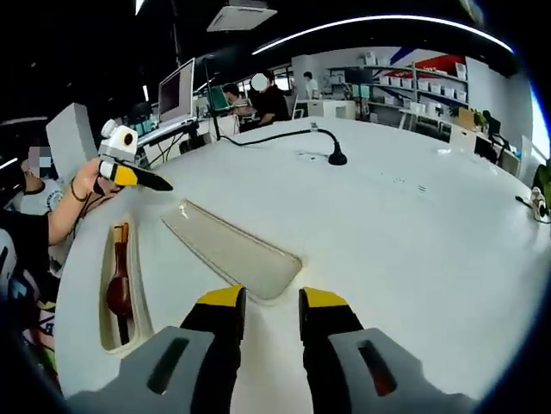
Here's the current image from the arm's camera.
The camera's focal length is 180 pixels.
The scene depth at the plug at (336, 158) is 317 mm.
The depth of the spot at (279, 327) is 108 mm.
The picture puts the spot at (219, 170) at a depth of 382 mm.
